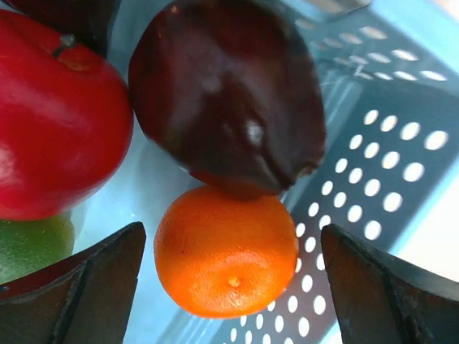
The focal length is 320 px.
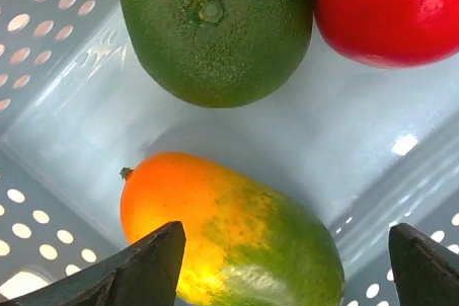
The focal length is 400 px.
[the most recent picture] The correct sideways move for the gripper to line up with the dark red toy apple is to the right.
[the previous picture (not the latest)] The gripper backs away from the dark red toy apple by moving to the right.
